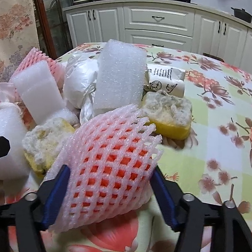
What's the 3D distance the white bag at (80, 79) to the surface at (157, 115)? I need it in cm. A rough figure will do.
11
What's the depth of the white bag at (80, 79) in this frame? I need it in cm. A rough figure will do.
18
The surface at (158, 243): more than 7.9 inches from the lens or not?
No.
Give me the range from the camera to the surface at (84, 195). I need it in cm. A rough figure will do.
9
